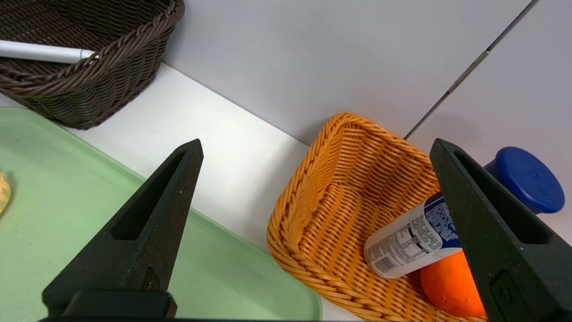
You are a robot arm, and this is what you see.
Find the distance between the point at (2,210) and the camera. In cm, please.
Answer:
Roughly 25.3cm from the viewpoint.
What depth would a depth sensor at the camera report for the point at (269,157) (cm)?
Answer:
38.6cm from the camera.
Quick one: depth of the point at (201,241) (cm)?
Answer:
The depth is 29.4cm.
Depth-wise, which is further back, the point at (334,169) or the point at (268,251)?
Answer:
The farther one is the point at (334,169).
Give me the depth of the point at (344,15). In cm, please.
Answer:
Approximately 27.6cm.
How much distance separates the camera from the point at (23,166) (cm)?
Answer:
28.6cm.
